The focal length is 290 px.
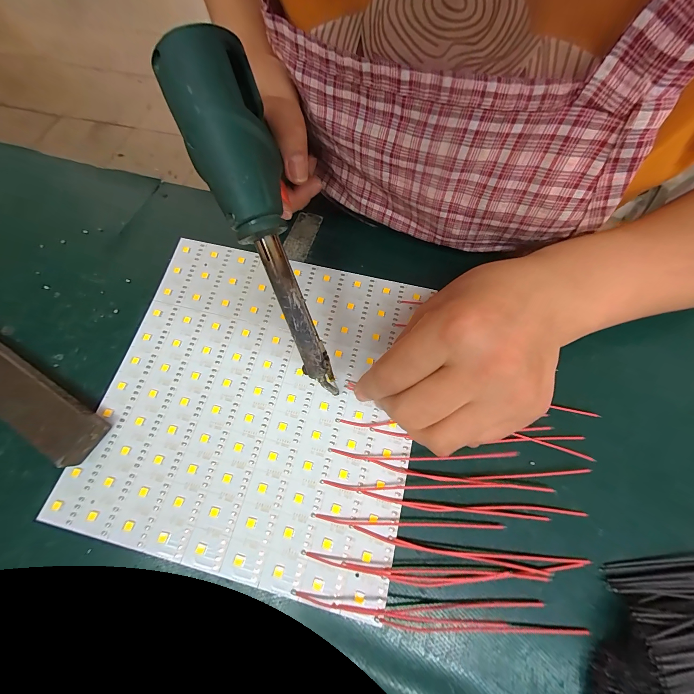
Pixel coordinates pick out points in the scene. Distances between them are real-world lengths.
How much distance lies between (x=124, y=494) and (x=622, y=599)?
0.959 feet

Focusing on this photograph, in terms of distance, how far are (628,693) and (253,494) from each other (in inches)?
8.28

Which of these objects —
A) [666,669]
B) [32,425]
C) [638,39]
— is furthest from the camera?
[32,425]

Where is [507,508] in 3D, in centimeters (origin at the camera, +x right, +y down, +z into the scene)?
(9.7, 9.8, 17.8)

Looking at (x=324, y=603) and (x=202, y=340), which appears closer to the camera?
(x=324, y=603)

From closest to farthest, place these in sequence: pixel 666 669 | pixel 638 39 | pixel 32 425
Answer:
1. pixel 638 39
2. pixel 666 669
3. pixel 32 425

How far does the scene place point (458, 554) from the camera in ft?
0.564

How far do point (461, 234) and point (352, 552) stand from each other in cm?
21.4

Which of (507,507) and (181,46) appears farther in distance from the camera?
(507,507)

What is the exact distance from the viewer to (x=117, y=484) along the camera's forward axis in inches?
7.23

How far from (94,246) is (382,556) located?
12.87 inches

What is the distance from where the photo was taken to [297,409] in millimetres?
201

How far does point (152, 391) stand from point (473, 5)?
0.280 metres

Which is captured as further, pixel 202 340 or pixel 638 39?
pixel 202 340

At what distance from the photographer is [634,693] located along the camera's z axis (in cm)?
13.9

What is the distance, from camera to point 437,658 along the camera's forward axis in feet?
0.509

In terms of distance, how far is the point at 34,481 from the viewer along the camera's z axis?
0.186 m

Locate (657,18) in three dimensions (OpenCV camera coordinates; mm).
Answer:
(112, -118, 106)

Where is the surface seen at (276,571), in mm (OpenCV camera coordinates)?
(-40, 128, 166)

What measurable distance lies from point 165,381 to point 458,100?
24.6 cm

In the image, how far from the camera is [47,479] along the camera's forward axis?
18.5 centimetres

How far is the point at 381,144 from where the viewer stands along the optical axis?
0.591ft

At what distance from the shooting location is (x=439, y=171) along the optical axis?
0.575ft
